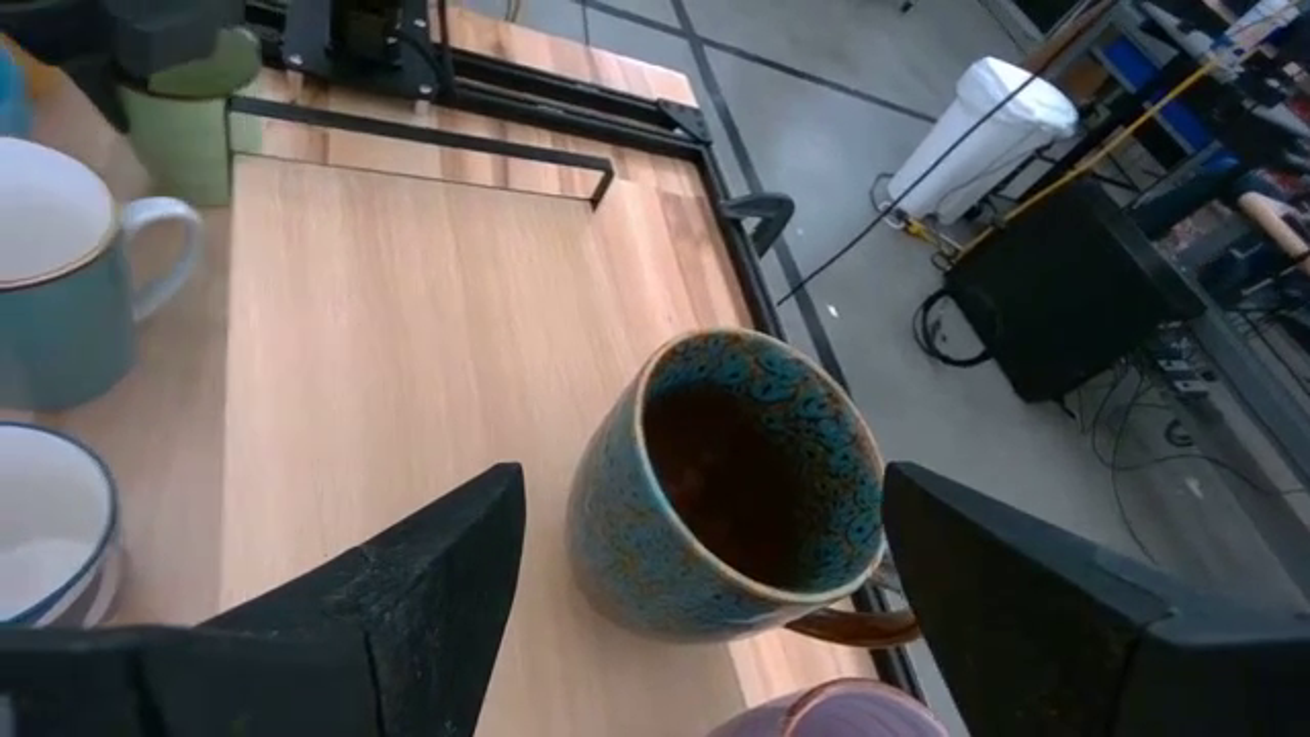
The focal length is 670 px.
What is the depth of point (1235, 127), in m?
2.159
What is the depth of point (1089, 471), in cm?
233.9
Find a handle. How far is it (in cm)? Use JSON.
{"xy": [148, 211], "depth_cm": 34.5}
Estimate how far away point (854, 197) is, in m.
2.718
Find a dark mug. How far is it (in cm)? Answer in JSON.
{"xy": [725, 502], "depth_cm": 29.4}
